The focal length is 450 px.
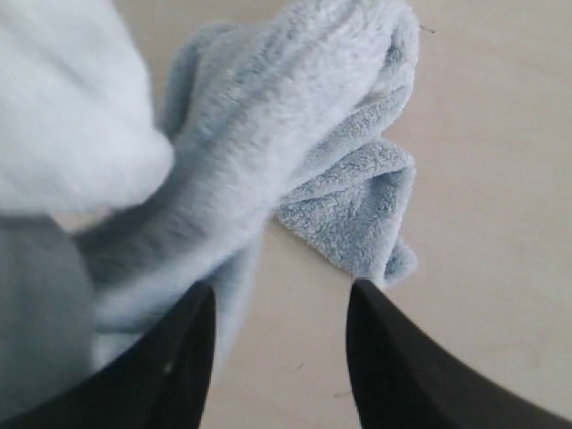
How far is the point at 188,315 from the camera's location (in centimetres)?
9.6

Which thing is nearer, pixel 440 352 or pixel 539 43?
pixel 440 352

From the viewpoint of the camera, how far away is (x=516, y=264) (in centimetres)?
24.0

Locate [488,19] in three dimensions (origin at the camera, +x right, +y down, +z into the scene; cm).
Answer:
(11.4, -11.0, 25.1)

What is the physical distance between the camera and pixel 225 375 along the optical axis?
260 millimetres

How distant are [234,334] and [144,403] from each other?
20.0cm

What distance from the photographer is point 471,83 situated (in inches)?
9.85

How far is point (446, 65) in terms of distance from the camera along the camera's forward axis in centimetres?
25.3

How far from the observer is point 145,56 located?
0.283m

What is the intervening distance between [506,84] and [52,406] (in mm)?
259

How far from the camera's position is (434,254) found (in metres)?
0.246

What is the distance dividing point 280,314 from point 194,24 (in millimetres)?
186

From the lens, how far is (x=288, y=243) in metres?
0.260

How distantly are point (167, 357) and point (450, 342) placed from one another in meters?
0.199

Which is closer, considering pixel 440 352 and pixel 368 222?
pixel 440 352

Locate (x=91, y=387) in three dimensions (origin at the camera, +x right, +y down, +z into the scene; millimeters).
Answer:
(-30, 26, 70)

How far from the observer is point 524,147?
243 mm

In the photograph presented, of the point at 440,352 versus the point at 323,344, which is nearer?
the point at 440,352

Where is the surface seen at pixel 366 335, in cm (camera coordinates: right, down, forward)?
(1.8, 2.7, 10.1)

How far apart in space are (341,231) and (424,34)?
12.3 centimetres

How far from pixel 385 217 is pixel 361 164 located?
32 mm
